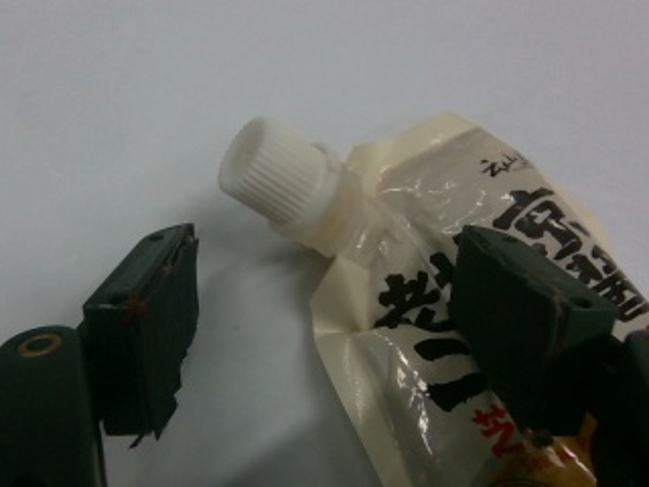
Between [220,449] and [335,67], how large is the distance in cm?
11.9

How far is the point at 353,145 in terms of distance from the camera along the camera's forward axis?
0.434ft

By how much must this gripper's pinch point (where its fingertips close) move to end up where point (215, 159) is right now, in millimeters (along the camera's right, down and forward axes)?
(-31, -32, 10)

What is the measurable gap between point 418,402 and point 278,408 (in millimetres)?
31

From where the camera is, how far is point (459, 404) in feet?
0.267

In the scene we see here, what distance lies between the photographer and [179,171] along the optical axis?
0.396 feet

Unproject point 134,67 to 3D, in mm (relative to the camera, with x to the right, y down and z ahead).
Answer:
(-61, -57, 137)

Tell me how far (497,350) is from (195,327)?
63 mm

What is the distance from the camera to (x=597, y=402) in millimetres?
68

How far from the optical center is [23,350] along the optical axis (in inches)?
2.26

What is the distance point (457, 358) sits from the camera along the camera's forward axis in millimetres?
86

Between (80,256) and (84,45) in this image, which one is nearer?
(80,256)

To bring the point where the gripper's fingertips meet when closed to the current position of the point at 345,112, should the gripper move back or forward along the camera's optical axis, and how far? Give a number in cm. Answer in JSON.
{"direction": "forward", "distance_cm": 2.4}

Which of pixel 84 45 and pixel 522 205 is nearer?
pixel 522 205

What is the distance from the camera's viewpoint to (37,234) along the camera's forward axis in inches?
4.20

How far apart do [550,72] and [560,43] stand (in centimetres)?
1.7

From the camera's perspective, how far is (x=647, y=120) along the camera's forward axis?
15.1cm

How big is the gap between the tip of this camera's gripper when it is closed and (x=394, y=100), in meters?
0.065

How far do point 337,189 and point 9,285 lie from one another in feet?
0.270

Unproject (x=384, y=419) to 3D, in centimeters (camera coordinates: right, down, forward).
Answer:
(1.1, 3.3, 8.4)

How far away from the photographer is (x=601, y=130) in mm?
146

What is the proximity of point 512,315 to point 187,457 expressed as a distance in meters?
0.069

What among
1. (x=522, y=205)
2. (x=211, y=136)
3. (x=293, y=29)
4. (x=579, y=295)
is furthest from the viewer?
(x=293, y=29)

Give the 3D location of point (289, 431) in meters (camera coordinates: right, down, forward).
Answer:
(-0.008, 0.040, 0.094)

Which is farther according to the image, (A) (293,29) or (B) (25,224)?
(A) (293,29)

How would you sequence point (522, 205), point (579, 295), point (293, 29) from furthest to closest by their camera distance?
1. point (293, 29)
2. point (522, 205)
3. point (579, 295)

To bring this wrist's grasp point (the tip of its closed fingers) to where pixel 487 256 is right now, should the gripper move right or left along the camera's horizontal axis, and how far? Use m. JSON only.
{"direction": "right", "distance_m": 0.030}
